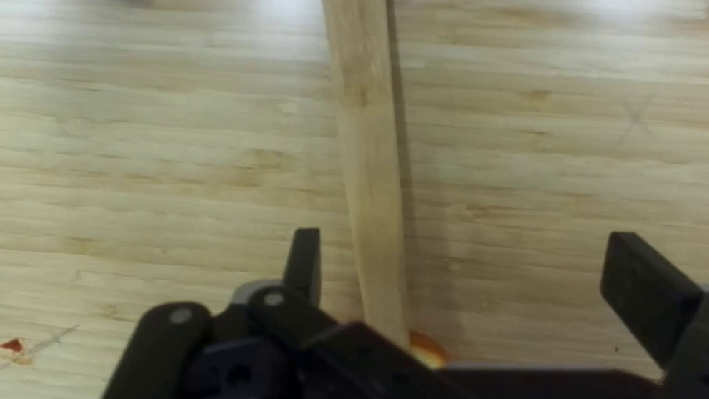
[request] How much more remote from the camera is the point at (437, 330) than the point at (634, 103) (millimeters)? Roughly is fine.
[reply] 37 mm
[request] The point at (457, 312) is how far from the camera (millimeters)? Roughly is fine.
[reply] 227 mm
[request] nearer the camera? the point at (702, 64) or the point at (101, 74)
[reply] The point at (702, 64)
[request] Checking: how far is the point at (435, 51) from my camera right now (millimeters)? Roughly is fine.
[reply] 199 mm
